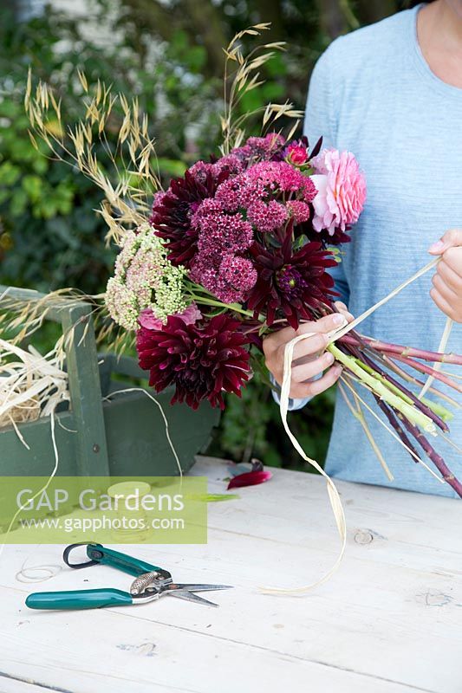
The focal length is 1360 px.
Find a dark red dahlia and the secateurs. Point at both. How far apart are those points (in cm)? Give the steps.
Dark red dahlia: at (195, 359), depth ≈ 132.6 cm
Secateurs: at (113, 597), depth ≈ 128.4 cm
Offset across the image ≈ 23.8 cm
Depth offset = 132.6 − 128.4 = 4.2 cm
Total distance = √(offset across the image² + depth offset²) = √(23.8² + 4.2²) = 24.2 cm
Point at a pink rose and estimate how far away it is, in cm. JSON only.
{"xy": [337, 190], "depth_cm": 139.8}
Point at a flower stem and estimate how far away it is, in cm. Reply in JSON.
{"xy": [384, 391], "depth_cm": 138.4}
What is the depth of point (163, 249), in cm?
138.7
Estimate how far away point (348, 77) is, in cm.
162.3
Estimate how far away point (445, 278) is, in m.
1.379
